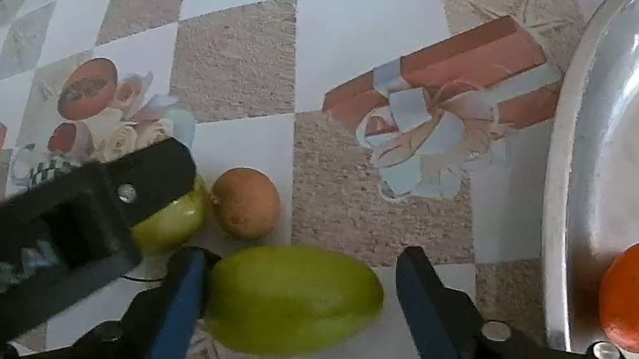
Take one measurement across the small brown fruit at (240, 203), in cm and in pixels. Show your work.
Actual size ≈ 2.4 cm
Edges: (211, 203), (279, 203)
Apparent size = 279 − 211 = 68 px
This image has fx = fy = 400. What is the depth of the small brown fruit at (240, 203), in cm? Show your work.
Distance = focal length × actual size ÷ apparent size = 400 × 2.4 ÷ 68 = 14.1 cm
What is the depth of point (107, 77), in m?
0.207
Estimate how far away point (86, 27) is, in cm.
23.2
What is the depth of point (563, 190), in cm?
9.3
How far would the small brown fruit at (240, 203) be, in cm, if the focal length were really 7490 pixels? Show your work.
Distance = focal length × actual size ÷ apparent size = 7490 × 2.4 ÷ 68 = 264.4 cm
